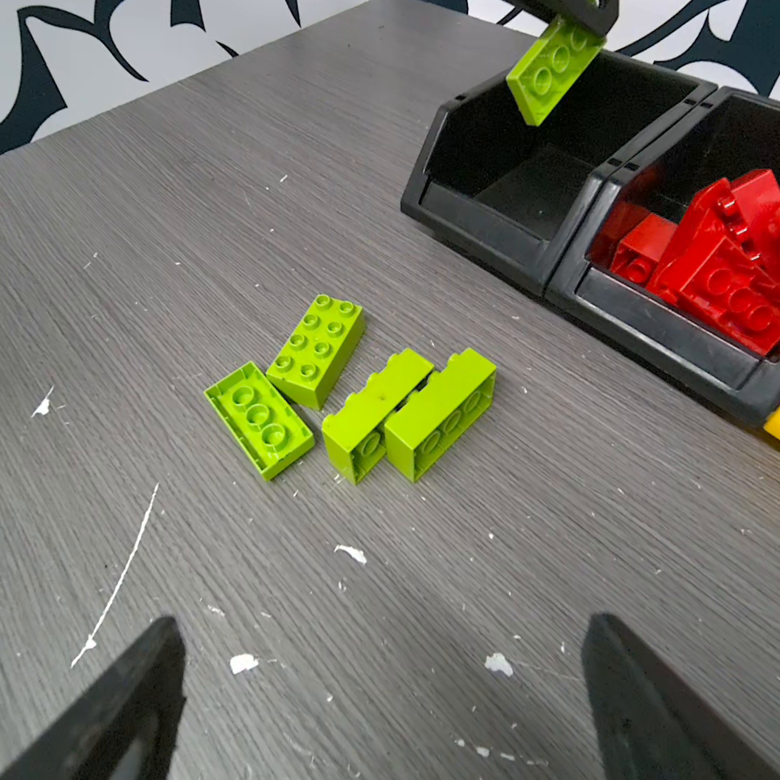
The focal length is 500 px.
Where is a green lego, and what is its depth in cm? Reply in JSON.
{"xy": [274, 436], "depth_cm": 26.5}
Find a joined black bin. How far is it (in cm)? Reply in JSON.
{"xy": [741, 132], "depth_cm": 32.3}
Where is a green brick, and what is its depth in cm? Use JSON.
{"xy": [451, 402], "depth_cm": 24.5}
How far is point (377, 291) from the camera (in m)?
0.340
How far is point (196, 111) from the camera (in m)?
0.516
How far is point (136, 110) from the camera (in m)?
0.526
